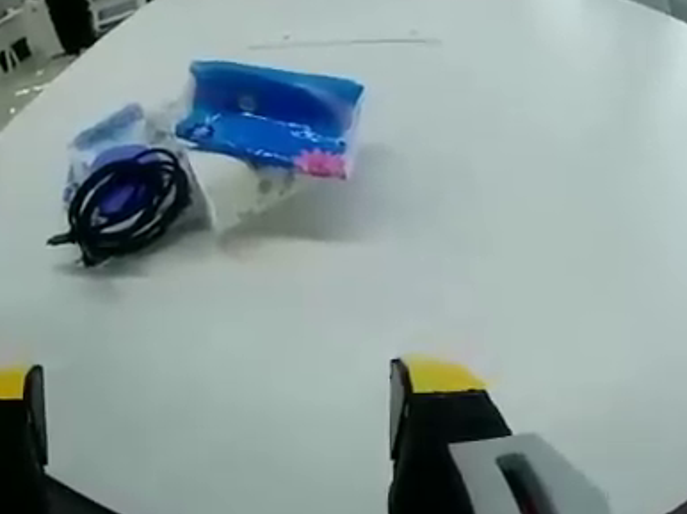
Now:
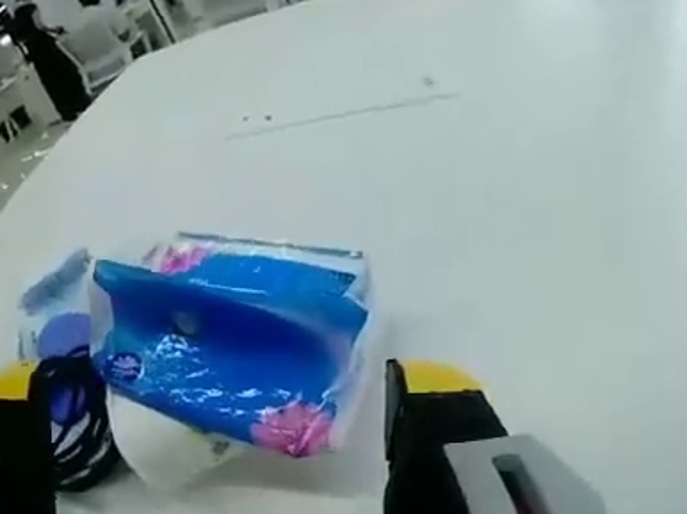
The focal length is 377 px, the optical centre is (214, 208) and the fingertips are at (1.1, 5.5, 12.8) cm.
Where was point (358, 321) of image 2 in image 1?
[356, 93]
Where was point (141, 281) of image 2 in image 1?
[221, 70]
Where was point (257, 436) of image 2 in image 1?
[296, 164]
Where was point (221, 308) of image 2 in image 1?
[273, 91]
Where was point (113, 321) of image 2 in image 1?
[192, 106]
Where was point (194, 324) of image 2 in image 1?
[253, 104]
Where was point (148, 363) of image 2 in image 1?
[219, 127]
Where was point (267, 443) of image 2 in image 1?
[303, 169]
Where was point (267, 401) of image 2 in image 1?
[301, 143]
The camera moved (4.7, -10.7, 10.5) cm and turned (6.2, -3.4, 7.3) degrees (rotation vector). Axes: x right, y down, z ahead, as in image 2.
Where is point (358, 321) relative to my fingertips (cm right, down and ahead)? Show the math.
Match in image 1: (356, 93)
Lens distortion: too large to triangulate
Depth by eye ≈ 13.4 cm
Right of the camera ≈ 5.6 cm
Down from the camera ≈ 4.4 cm
From the fingertips = (right, down, depth) − fingertips = (5.6, 4.4, 13.4) − (1.1, 5.5, 12.8) = (4.5, -1.1, 0.6) cm
Between the fingers? maybe
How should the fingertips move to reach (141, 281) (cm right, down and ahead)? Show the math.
Match in image 1: (221, 70)
Lens distortion: small
With the camera's turn undone = (221, 70) rotated by (-6.2, 3.4, -7.3) degrees = (228, 113)
Disparity in y = 113 − 281 = -168 px
Pixels from centre = 113 − 208 = -95 px
Depth = (focal length × move down − pixels from centre × move ahead) ÷ disparity = (377 × (-10.7) − (-95) × 10.5) ÷ (-168) = (-4033.9 − (-997.5)) ÷ (-168) = -3036.4 ÷ (-168) = 18.1 cm
Right of the camera ≈ -3.6 cm
Down from the camera ≈ 3.6 cm
From the fingertips = (right, down, depth) − fingertips = (-3.6, 3.6, 18.1) − (1.1, 5.5, 12.8) = (-4.7, -1.9, 5.3) cm
Between the fingers? no
